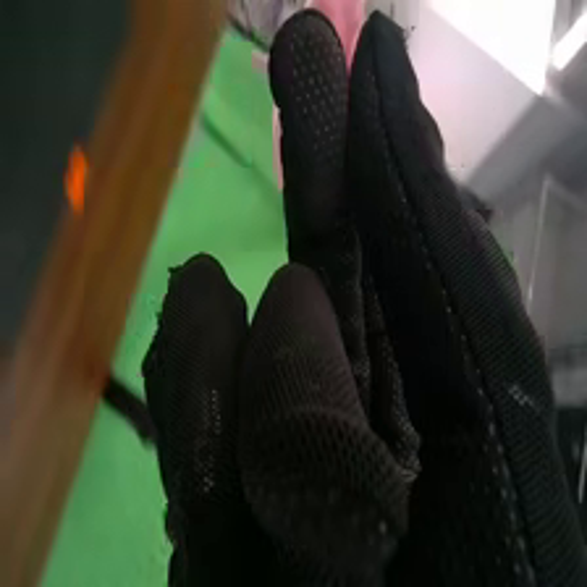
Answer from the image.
- Depth of the point at (72,313) from the viewer?
- 0.240 m
- Depth of the point at (30,556) from the viewer?
- 0.264 m
- Depth of the point at (48,127) from the viewer?
- 0.187 m
- Depth of the point at (22,551) from the viewer?
- 0.254 m
